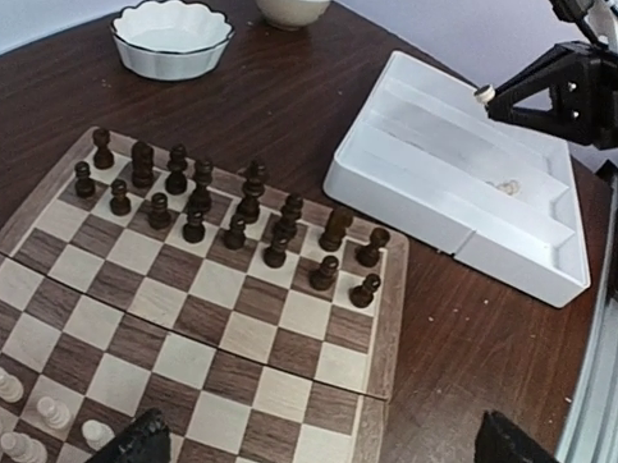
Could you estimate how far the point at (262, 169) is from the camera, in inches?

Depth: 11 in.

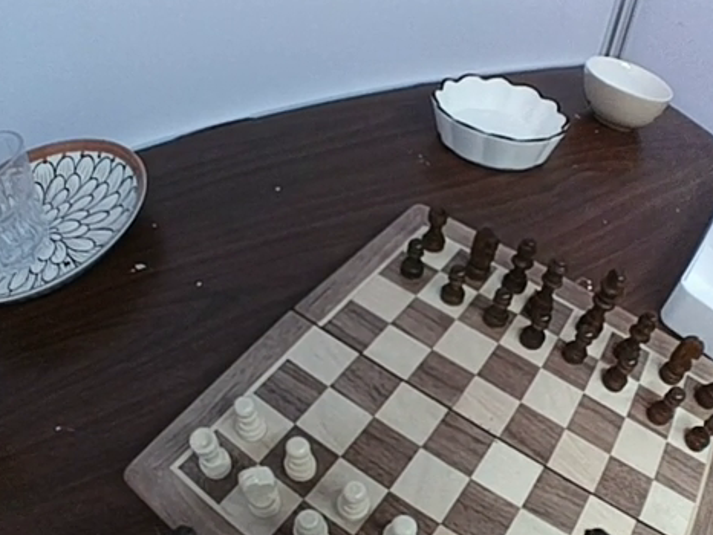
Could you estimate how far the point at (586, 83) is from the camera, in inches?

Depth: 22 in.

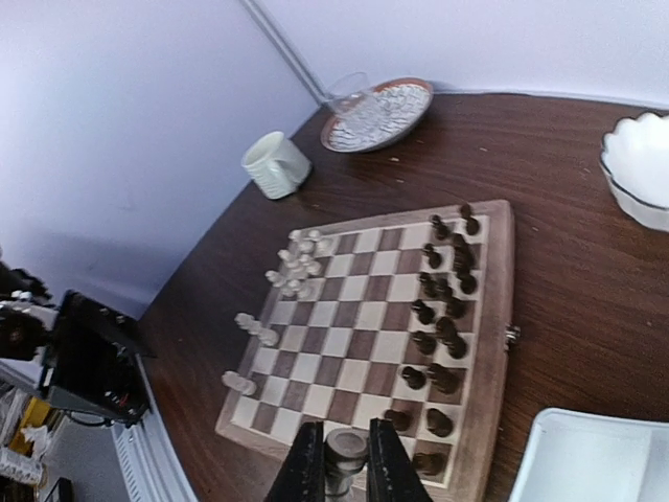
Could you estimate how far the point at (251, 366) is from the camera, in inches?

Depth: 15 in.

